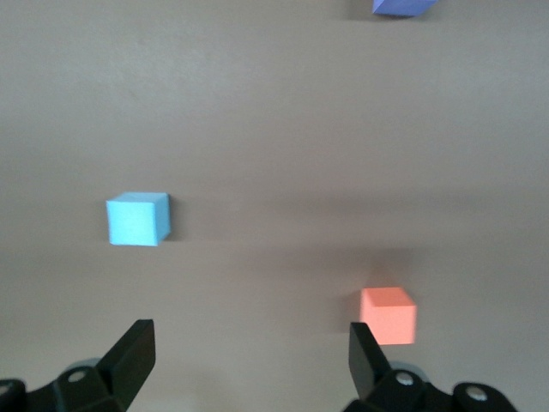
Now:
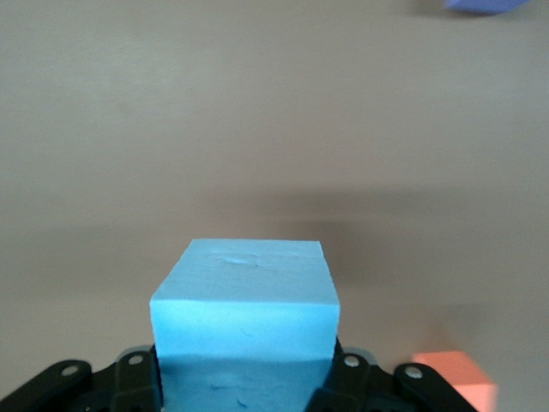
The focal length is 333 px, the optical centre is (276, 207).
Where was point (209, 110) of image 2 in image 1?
[195, 95]
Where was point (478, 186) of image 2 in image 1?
[407, 152]
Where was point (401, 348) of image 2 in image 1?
[350, 283]
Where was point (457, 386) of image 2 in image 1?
[387, 308]
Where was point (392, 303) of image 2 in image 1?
[341, 246]
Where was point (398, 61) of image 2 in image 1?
[337, 54]
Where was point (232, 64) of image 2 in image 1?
[211, 60]
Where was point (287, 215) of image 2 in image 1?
[256, 175]
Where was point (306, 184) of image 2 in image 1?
[269, 151]
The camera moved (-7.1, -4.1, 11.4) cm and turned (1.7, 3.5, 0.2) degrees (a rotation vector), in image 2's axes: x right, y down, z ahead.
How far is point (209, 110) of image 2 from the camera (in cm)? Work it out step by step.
Same point in image 1: (195, 95)
Lens distortion: small
Without the rotation = (195, 95) rotated by (-1.7, -3.5, -0.2) degrees = (174, 104)
Disparity in x = 174 - 209 = -35 px
Pixels from centre = 174 - 276 = -102 px
Depth = (focal length · move right - pixels from centre · move ahead) / disparity = (333 · (-7.1) - (-102) · 11.4) / (-35) = (-2364.3 - (-1162.8)) / (-35) = -1201.5 / (-35) = 34.3 cm
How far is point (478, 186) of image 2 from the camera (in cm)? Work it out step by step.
Same point in image 1: (407, 152)
Lens distortion: small
Without the rotation = (407, 152) rotated by (-1.7, -3.5, -0.2) degrees = (383, 163)
Disparity in x = 383 - 478 = -95 px
Pixels from centre = 383 - 276 = 107 px
Depth = (focal length · move right - pixels from centre · move ahead) / disparity = (333 · (-7.1) - 107 · 11.4) / (-95) = (-2364.3 - 1219.8) / (-95) = -3584.1 / (-95) = 37.7 cm
